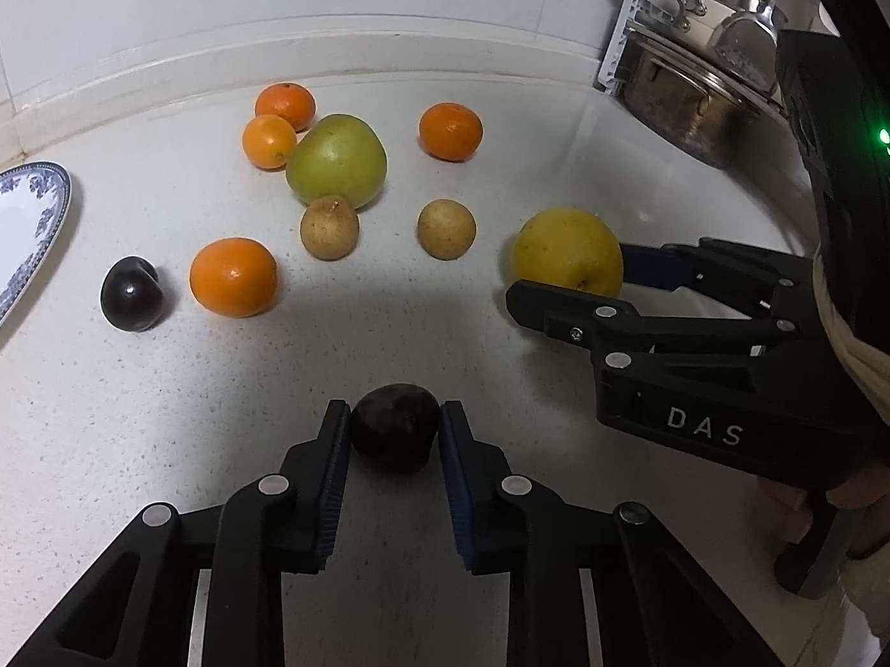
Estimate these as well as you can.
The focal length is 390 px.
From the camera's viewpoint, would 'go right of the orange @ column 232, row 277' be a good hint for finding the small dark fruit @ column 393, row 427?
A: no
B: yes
B
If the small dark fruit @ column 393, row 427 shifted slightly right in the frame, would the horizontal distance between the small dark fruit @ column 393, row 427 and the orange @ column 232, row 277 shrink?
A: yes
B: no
B
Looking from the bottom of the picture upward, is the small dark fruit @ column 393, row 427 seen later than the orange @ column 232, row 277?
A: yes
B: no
B
